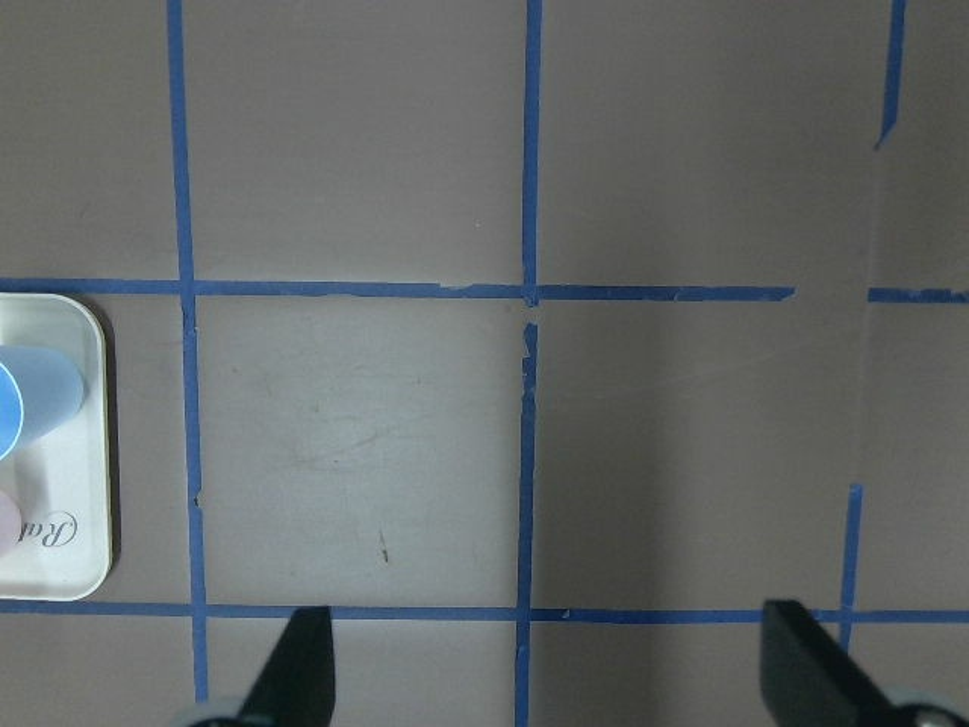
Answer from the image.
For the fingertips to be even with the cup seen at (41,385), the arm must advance 11 inches.
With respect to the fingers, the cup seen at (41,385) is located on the left.
